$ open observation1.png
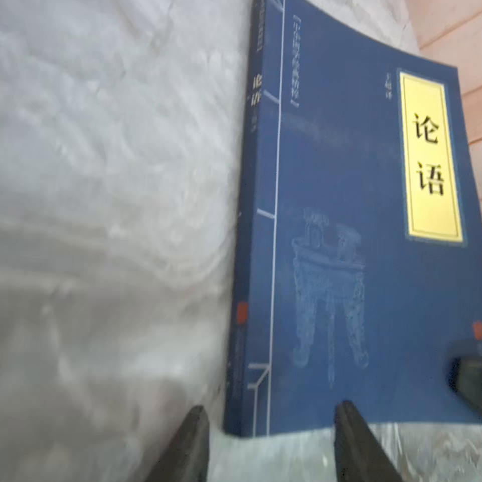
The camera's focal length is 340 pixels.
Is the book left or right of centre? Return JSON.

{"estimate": "right"}

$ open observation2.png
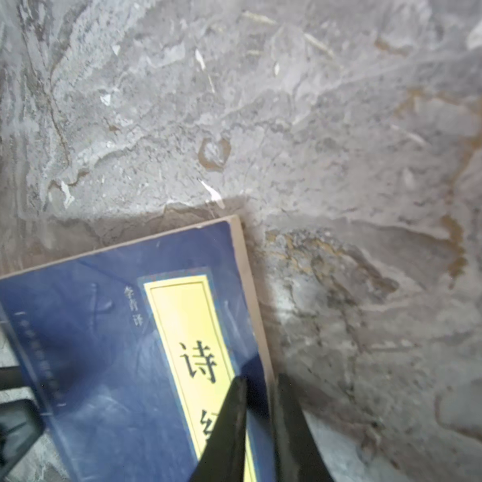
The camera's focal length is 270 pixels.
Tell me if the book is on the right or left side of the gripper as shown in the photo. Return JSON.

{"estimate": "left"}

